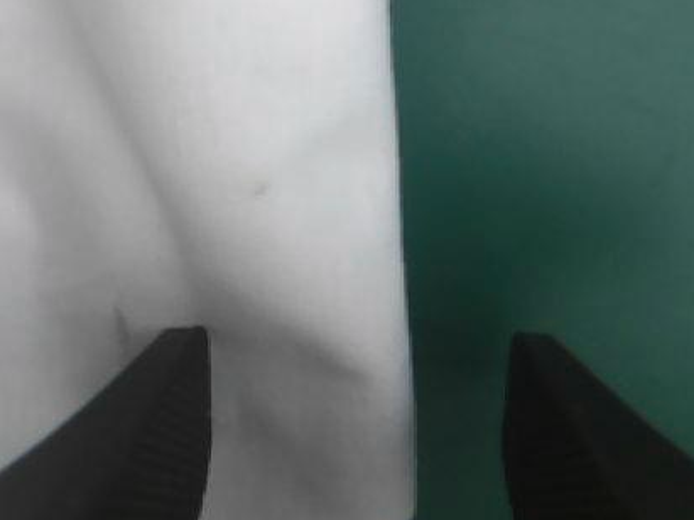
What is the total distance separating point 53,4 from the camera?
118mm

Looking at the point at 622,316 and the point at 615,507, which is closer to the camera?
the point at 615,507

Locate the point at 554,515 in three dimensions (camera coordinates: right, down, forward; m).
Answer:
(0.024, 0.029, 0.101)

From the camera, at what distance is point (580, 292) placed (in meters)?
0.136

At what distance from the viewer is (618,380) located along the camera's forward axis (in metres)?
0.141

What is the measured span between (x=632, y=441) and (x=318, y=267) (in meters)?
0.048

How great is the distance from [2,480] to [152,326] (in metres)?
0.054

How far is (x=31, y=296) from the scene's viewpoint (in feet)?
0.442

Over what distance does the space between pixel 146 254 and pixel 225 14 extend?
0.135 feet

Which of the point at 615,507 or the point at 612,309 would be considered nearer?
the point at 615,507

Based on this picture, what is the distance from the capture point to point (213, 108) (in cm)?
11.3

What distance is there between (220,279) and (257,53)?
1.37 inches

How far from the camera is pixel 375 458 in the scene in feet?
0.436

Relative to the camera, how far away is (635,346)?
0.139m

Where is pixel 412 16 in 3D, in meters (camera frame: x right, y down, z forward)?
(0.010, -0.036, 0.122)

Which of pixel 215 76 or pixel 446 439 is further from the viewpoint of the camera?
pixel 446 439

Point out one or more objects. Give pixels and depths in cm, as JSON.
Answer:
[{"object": "T-shirt", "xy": [81, 110], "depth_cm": 12.4}]

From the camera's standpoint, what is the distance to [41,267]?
134 millimetres
